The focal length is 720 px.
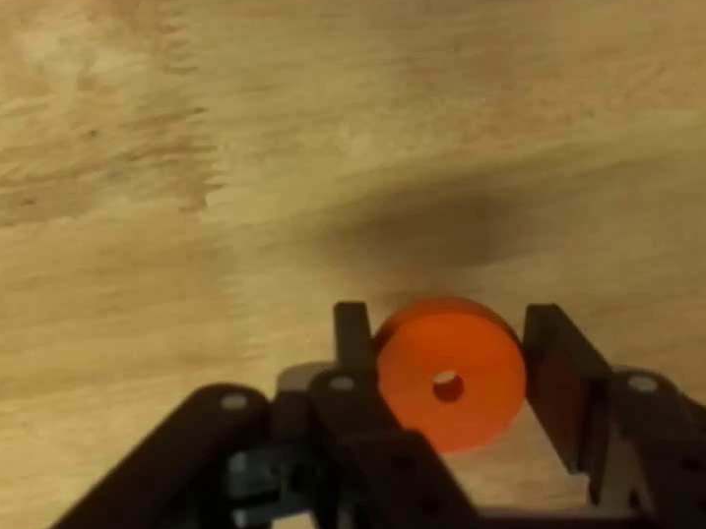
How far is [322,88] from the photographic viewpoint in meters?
0.175

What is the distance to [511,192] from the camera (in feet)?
0.618

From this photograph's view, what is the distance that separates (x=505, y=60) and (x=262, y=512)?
120 millimetres

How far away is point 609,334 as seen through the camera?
8.08 inches

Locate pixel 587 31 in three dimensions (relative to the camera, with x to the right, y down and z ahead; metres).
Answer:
(0.056, -0.056, 0.177)

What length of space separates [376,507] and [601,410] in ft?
0.182

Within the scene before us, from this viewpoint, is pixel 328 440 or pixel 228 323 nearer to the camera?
pixel 328 440

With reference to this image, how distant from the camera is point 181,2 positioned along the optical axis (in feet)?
0.541

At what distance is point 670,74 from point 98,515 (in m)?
0.164

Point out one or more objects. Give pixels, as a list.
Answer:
- orange hoop [451, 412]

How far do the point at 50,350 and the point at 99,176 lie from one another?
0.051m

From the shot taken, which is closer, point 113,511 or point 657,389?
point 113,511

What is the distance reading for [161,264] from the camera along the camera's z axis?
0.608 feet

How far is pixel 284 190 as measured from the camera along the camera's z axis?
0.182m

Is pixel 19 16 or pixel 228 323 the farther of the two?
pixel 228 323

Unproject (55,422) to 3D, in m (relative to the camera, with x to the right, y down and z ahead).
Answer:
(-0.083, 0.044, 0.197)

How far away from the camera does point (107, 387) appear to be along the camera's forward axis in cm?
19.5

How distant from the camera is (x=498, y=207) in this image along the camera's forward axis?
0.621 feet
